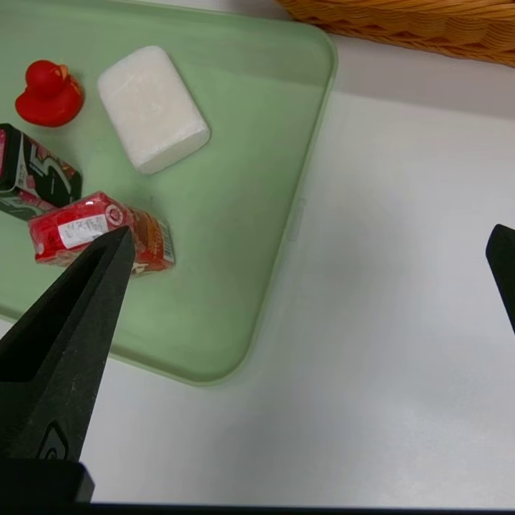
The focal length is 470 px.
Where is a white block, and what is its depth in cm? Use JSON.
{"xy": [159, 122], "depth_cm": 32.6}
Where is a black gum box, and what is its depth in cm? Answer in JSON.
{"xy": [9, 174], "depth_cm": 27.9}
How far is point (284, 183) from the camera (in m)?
0.328
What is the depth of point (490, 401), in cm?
27.5
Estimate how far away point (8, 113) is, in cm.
38.6
